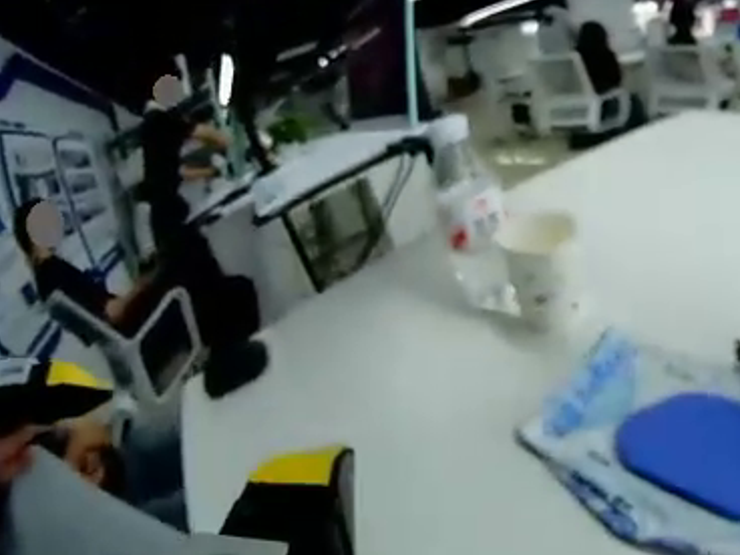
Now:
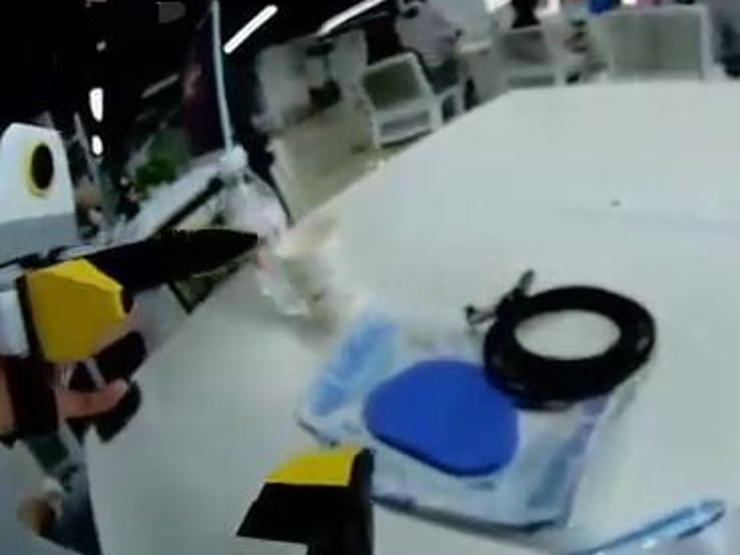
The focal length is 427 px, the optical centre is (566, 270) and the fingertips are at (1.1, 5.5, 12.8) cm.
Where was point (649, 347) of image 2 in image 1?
out of view
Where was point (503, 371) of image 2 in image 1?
out of view
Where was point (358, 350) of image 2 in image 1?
[603, 371]
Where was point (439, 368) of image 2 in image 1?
[704, 403]
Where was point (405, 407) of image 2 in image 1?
[666, 441]
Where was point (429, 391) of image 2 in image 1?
[694, 426]
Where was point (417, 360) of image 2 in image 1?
[677, 392]
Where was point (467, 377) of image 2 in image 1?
[737, 416]
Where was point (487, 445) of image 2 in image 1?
out of view
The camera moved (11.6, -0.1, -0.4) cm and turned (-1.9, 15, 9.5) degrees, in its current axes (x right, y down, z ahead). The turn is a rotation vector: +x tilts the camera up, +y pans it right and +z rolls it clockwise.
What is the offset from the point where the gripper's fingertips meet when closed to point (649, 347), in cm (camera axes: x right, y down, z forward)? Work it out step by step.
Same point in image 1: out of view, so can't triangulate
Depth by eye ≈ 25.0 cm
Right of the camera = (x - centre x) * depth / focal length = (649 - 566) * 25.0 / 427 = 4.9 cm
Down from the camera = (y - centre y) * depth / focal length = (347 - 270) * 25.0 / 427 = 4.5 cm
From the fingertips = (right, down, depth) - fingertips = (4.9, 4.5, 25.0) - (1.1, 5.5, 12.8) = (3.8, -1.0, 12.2) cm
Between the fingers? no
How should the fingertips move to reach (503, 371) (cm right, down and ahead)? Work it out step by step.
Same point in image 1: out of view, so can't triangulate
Depth by eye ≈ 25.3 cm
Right of the camera = (x - centre x) * depth / focal length = (503 - 566) * 25.3 / 427 = -3.7 cm
Down from the camera = (y - centre y) * depth / focal length = (371 - 270) * 25.3 / 427 = 6.0 cm
From the fingertips = (right, down, depth) - fingertips = (-3.7, 6.0, 25.3) - (1.1, 5.5, 12.8) = (-4.8, 0.5, 12.5) cm
Between the fingers? no
